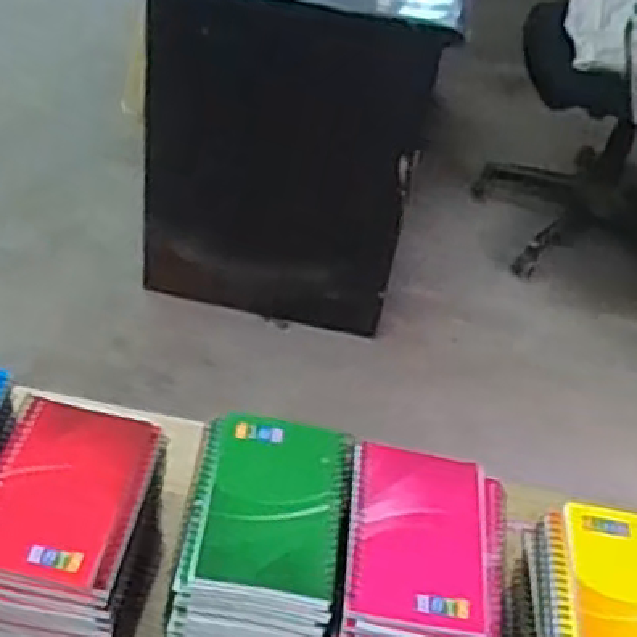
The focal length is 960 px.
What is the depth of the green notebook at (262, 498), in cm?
58.5
